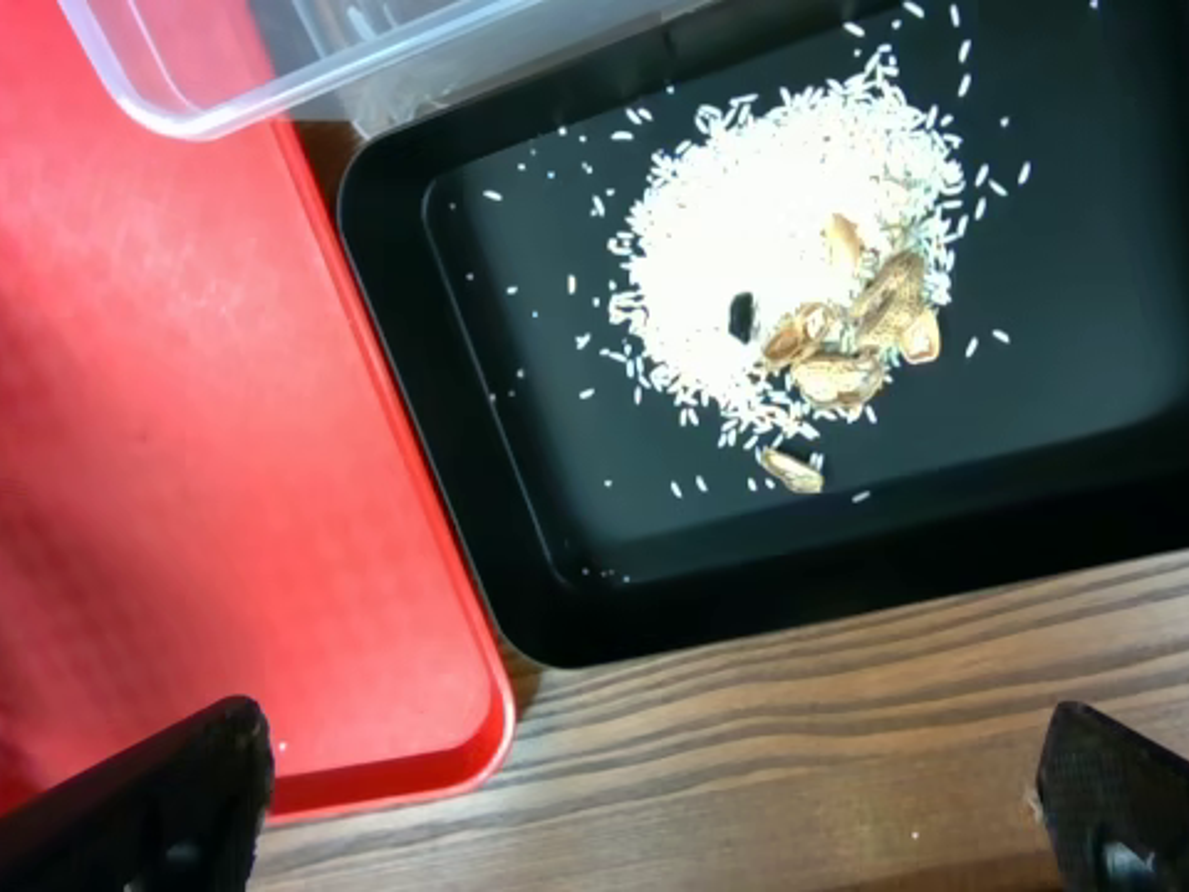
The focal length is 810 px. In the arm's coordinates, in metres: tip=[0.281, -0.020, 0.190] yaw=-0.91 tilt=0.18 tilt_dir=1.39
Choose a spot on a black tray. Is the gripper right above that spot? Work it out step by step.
Black tray: at (1138, 434)
Going straight down, the gripper lands at: (726, 385)
Offset right in the picture ≈ 0.137 m
Offset up in the picture ≈ -0.013 m
Picture right, in the arm's axes = (cos(yaw), sin(yaw)) = (cos(-0.91), sin(-0.91)) = (0.614, -0.790)
Picture up, in the arm's axes = (-sin(yaw), cos(yaw)) = (0.790, 0.614)
Move = offset right · picture right + offset up · picture up = 0.137 · (0.614, -0.790) + (-0.013) · (0.790, 0.614) = (0.074, -0.116) m
Target = tip + move = (0.281, -0.020) + (0.074, -0.116) = (0.355, -0.136) m
Distance to move = √(0.074² + (-0.116)²) = 0.138 m
Lined up (within 0.02 m)? 0.138 ≥ 0.02, so no
